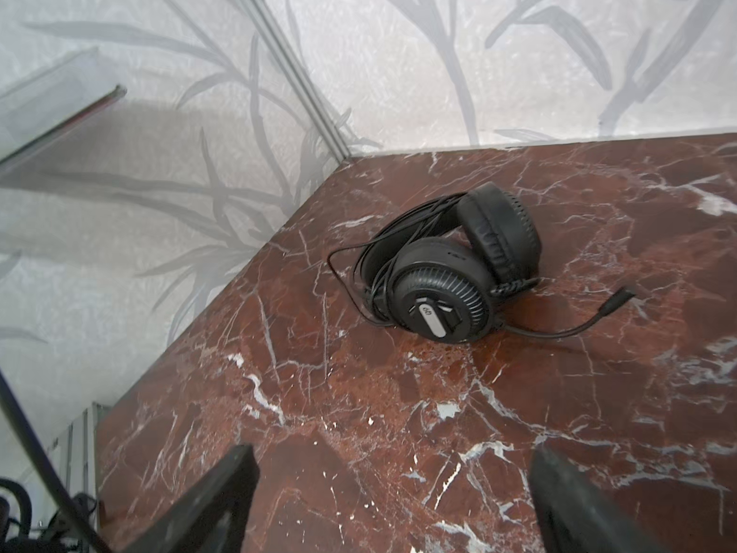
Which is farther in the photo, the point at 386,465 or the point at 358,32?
the point at 358,32

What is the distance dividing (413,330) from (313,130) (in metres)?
0.660

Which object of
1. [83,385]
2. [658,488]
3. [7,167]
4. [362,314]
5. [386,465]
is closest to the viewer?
[658,488]

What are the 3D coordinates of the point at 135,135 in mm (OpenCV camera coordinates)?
(-421, -240, 609)

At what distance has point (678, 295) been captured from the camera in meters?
0.241

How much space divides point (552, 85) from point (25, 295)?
875 millimetres

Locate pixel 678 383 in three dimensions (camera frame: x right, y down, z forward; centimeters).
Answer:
(21.6, 6.9, 20.8)

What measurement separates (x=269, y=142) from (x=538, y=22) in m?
0.572

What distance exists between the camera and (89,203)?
59.1 cm

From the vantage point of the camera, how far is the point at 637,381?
0.222 m

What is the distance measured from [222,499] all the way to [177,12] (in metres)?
0.795

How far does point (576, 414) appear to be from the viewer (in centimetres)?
22.9

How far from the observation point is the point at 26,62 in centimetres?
51.6

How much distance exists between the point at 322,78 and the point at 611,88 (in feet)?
1.829

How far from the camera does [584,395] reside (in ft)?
0.765

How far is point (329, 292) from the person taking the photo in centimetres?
48.4

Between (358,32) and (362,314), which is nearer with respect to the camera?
(362,314)

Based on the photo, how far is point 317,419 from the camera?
1.149 feet

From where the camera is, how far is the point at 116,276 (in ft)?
2.086

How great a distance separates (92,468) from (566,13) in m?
0.869

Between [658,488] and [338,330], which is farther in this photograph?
[338,330]

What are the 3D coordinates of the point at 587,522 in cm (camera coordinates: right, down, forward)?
(4.6, 4.8, 6.4)

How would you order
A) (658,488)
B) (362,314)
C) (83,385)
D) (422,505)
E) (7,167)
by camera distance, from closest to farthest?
1. (658,488)
2. (422,505)
3. (362,314)
4. (7,167)
5. (83,385)
